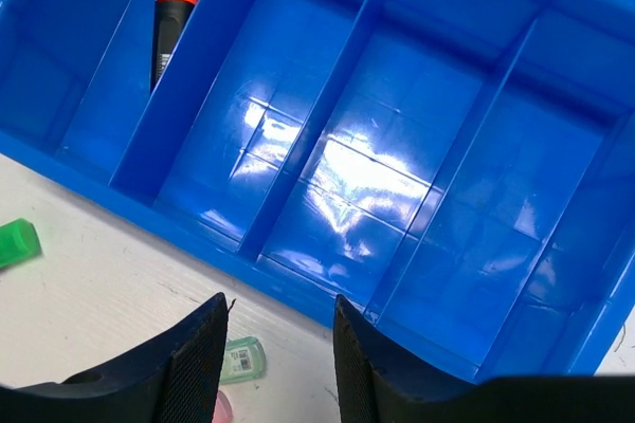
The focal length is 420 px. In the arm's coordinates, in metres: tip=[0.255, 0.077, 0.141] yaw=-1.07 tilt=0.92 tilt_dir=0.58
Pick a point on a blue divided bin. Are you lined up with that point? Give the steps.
Blue divided bin: pixel (419, 158)
Spot straight below the gripper: (292, 294)
Error right in the picture ≈ 0.073 m
Error up in the picture ≈ 0.083 m
Picture right, in the arm's axes = (cos(yaw), sin(yaw)) = (cos(-1.07), sin(-1.07)) = (0.480, -0.877)
Picture up, in the arm's axes = (-sin(yaw), cos(yaw)) = (0.877, 0.480)
Move = error right * picture right + error up * picture up = 0.073 * (0.480, -0.877) + 0.083 * (0.877, 0.480) = (0.108, -0.024) m
Goal = tip + move = (0.255, 0.077) + (0.108, -0.024) = (0.363, 0.053) m
Distance to move = sqrt(0.108^2 + (-0.024)^2) = 0.111 m
Lined up (within 0.02 m)? 0.111 >= 0.02, so no
